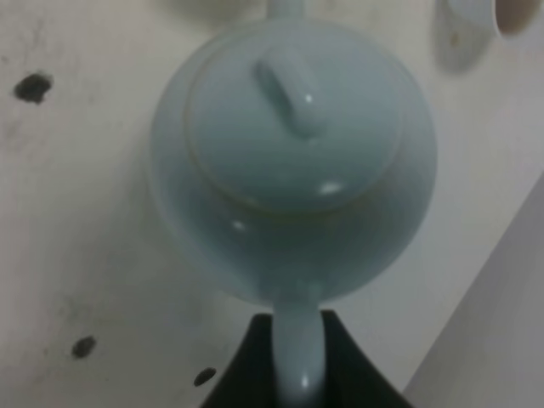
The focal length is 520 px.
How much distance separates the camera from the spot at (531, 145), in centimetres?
Somewhere near 37.7 centimetres.
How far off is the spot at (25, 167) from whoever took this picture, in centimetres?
The spot at (25, 167) sits about 17.9 centimetres away.
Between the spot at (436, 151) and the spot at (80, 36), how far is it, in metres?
Around 0.203 metres, point to point.
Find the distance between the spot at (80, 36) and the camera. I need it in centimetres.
Maybe 17.4 centimetres.
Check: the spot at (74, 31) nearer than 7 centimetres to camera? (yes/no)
no
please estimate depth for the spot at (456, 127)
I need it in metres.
Looks like 0.316 metres.
